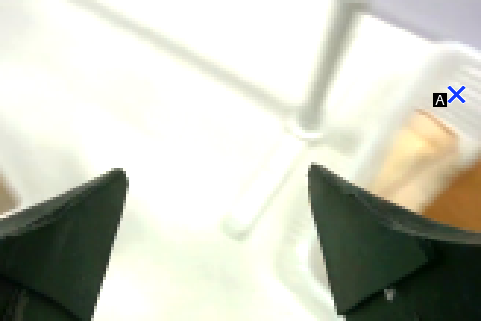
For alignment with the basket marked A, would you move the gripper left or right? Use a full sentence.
Compared with the jaws, the basket marked A is off to the right.
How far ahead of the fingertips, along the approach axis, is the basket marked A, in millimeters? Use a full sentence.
Projected onto the approach axis, the distance from the fingertips to the basket marked A comes to 223 millimetres.
